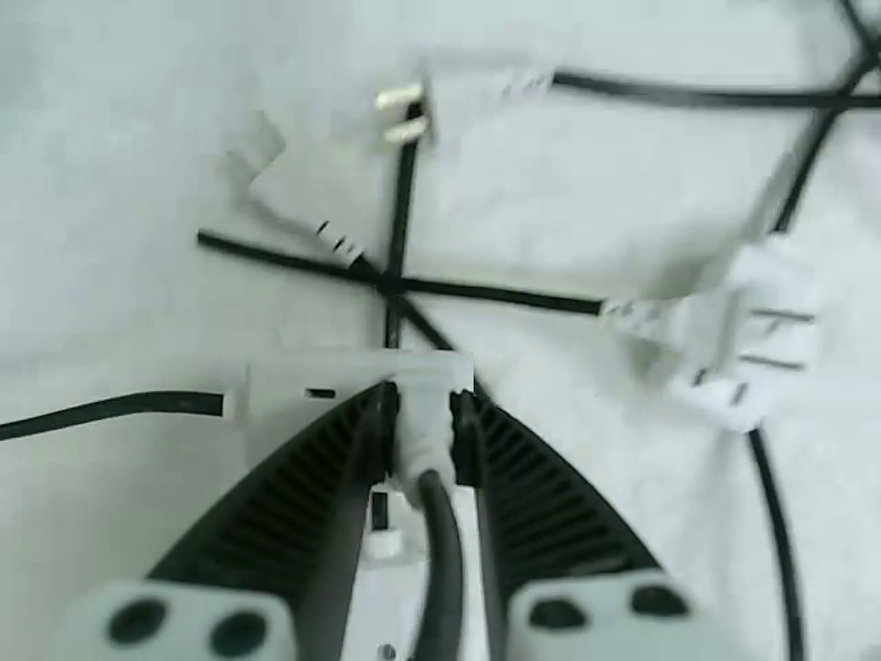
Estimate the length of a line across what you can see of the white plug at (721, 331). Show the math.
True size ≈ 4.3 cm
Endpoints: (699, 278), (760, 420)
Size in the image = sqrt((760 - 699)^2 + (420 - 278)^2) = 155 px
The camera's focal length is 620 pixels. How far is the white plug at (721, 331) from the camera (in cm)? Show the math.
Depth = focal length * true size / size in the image = 620 * 4.3 / 155 = 17.2 cm
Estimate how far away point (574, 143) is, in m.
0.186
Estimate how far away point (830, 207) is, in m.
0.184
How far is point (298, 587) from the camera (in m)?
0.080
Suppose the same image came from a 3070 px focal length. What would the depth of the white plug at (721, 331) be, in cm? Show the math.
Depth = focal length * true size / size in the image = 3070 * 4.3 / 155 = 85.2 cm
